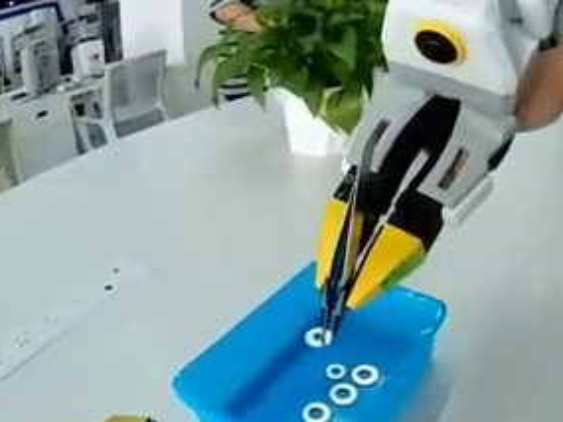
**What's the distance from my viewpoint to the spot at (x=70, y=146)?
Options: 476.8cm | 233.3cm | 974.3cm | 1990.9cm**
233.3cm

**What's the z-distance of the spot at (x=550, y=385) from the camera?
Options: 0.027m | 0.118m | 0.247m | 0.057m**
0.247m

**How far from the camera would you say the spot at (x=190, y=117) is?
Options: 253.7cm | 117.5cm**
117.5cm

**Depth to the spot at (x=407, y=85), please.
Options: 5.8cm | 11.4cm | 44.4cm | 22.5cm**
22.5cm

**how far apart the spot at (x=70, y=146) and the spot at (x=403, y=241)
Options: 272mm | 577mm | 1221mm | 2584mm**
2584mm

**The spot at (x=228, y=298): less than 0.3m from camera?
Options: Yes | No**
No

